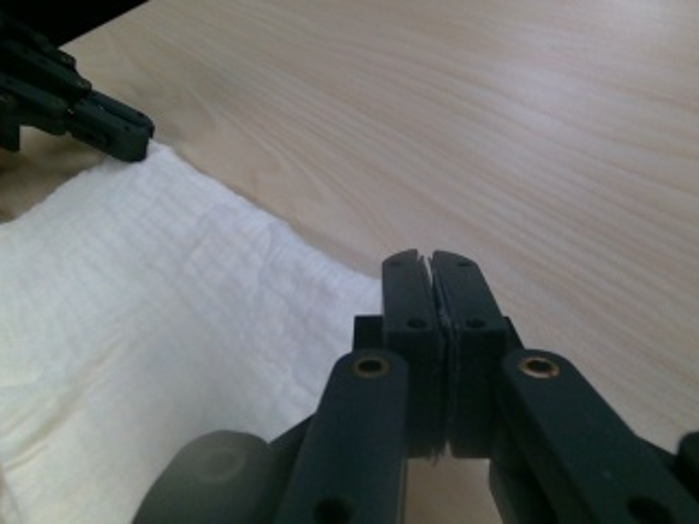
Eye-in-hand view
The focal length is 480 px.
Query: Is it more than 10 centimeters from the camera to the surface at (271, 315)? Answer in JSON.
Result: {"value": true}
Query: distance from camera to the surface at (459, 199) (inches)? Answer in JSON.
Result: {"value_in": 8.2}
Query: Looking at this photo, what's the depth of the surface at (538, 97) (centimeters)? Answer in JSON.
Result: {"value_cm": 23.8}
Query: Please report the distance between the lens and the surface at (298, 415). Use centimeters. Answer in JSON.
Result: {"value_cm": 16.3}
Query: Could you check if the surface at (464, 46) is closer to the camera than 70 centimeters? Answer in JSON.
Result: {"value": true}
